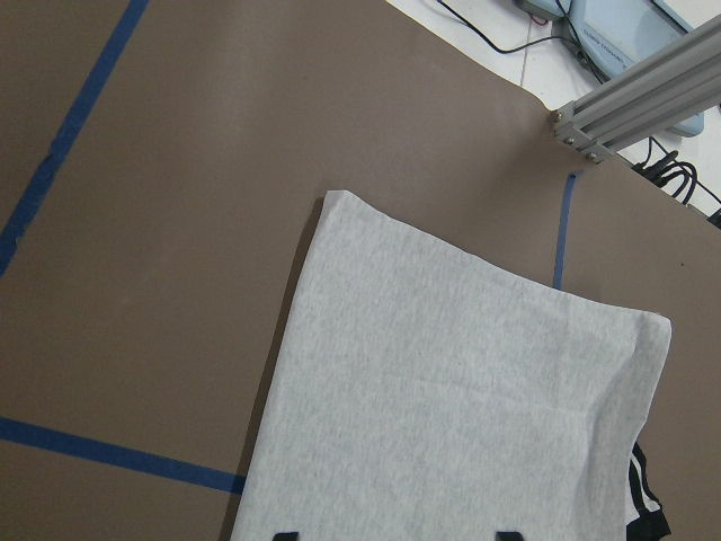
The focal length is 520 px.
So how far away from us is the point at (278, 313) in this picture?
The distance from the camera to the point at (278, 313) is 34.6 cm.
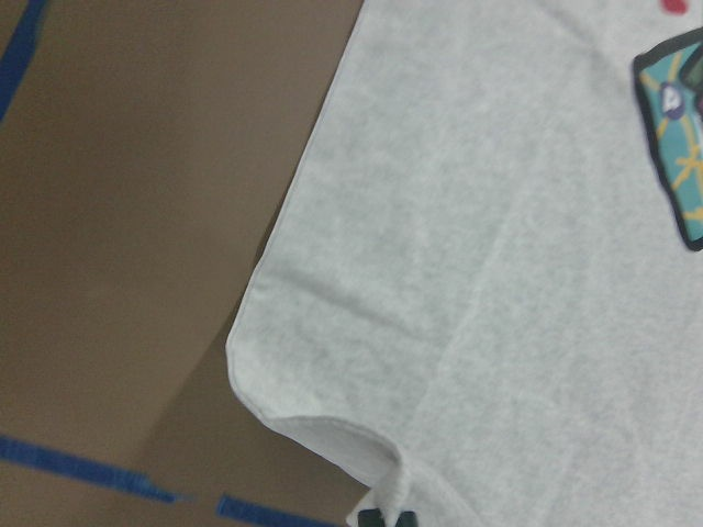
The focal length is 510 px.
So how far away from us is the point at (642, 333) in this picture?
The distance from the camera to the point at (642, 333) is 33.1 cm.
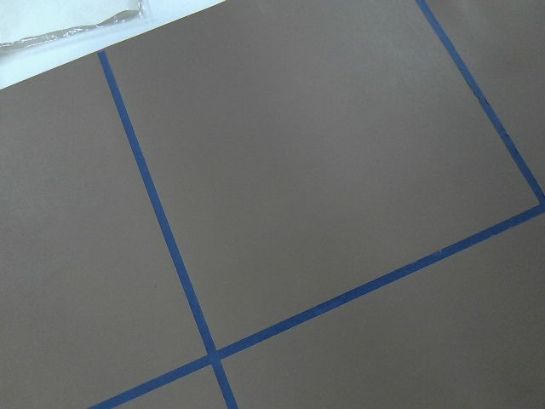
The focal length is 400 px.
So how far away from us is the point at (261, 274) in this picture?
The distance from the camera to the point at (261, 274) is 43.6 cm.
